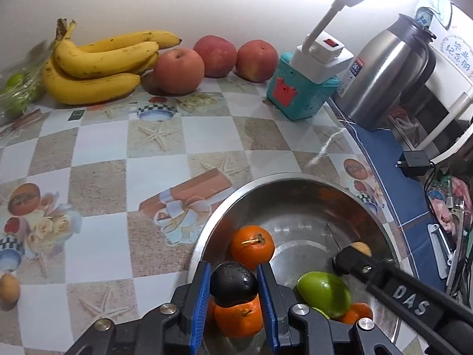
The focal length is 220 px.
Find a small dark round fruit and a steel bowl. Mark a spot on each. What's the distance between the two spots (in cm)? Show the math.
Small dark round fruit: at (232, 283), depth: about 10.5 cm
Steel bowl: at (311, 218), depth: about 23.1 cm
Offset in the image plane: about 9.2 cm
Depth offset = 23.1 - 10.5 = 12.6 cm
Straight-line distance = sqrt(offset in the image plane^2 + depth offset^2) = sqrt(9.2^2 + 12.6^2) = 15.6 cm
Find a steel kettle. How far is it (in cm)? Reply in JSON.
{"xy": [365, 86], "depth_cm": 31.7}
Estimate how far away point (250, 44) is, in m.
0.29
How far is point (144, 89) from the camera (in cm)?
27.0
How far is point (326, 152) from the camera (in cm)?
29.3
